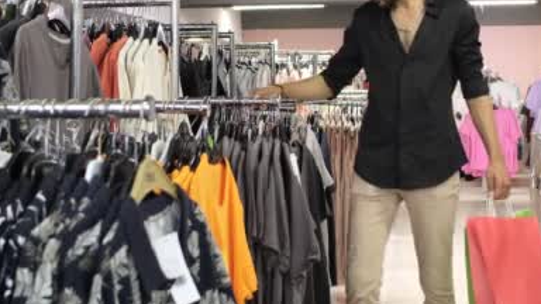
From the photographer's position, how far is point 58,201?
187cm

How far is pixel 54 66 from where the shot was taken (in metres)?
3.70

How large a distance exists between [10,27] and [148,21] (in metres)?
1.30

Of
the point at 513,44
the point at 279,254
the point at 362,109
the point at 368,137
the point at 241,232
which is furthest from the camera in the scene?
the point at 513,44

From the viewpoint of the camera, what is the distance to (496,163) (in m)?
3.76

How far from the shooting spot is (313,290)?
389 centimetres

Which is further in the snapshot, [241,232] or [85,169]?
[241,232]

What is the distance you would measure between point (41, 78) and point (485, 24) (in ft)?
50.6

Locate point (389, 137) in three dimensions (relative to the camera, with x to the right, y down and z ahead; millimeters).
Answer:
(456, -56, 3688)

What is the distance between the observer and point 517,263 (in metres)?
3.72

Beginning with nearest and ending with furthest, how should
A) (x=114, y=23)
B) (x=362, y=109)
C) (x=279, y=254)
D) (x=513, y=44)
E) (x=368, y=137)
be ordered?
(x=279, y=254) < (x=368, y=137) < (x=114, y=23) < (x=362, y=109) < (x=513, y=44)

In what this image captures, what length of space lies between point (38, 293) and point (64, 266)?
0.07 m

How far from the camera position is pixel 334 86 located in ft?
13.0

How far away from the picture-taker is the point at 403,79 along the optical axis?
145 inches

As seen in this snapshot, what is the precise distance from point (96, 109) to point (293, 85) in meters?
1.91

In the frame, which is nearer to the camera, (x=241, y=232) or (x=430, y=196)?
(x=241, y=232)

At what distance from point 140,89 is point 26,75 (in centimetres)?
102

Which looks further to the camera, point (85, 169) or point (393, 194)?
point (393, 194)

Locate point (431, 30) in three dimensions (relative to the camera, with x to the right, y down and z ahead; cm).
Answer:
(61, -46, 367)

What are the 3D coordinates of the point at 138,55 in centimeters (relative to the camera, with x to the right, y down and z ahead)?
(-63, -46, 456)

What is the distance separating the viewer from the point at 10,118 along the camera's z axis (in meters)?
2.08

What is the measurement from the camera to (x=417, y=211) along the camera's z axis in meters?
3.70

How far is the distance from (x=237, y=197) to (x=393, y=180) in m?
1.13
